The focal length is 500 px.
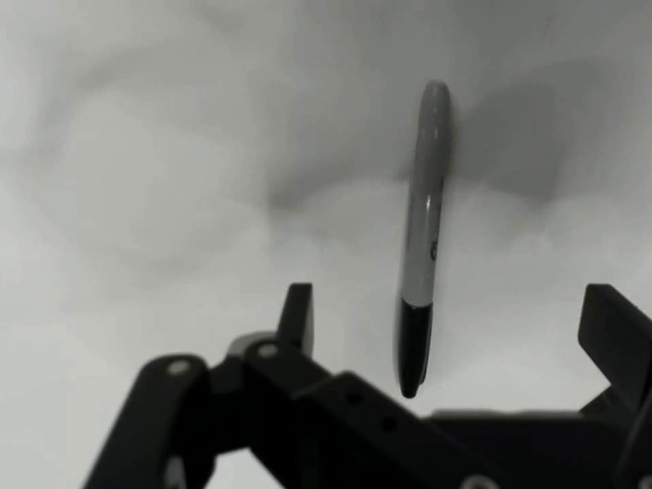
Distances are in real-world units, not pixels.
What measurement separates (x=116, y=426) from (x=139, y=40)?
133 mm

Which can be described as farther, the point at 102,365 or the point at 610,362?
the point at 102,365

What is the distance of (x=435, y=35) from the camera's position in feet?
0.55

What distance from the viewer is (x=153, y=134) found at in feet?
0.61

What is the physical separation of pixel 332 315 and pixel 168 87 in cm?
11.1

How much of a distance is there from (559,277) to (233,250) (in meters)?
0.14

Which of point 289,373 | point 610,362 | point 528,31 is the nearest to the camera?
point 289,373

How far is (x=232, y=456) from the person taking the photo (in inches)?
10.01

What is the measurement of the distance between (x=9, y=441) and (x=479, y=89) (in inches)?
10.61

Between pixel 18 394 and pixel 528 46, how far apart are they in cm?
26.3

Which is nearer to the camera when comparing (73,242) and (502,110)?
(502,110)

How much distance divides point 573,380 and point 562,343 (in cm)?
2.4

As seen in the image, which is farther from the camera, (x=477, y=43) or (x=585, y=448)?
(x=477, y=43)

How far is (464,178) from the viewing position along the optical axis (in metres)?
0.19

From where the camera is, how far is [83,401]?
24.0cm

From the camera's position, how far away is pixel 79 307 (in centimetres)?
21.8

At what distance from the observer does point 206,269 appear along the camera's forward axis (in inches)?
8.24

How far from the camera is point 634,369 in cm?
12.6

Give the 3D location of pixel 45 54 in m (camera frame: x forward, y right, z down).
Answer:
(0.176, -0.096, -0.065)

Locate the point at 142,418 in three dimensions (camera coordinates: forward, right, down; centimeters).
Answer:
(9.4, -3.4, 3.2)

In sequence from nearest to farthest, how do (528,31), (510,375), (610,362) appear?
(610,362) → (528,31) → (510,375)

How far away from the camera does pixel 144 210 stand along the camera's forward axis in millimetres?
199

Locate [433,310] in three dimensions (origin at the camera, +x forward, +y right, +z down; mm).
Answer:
(216, 47, 29)
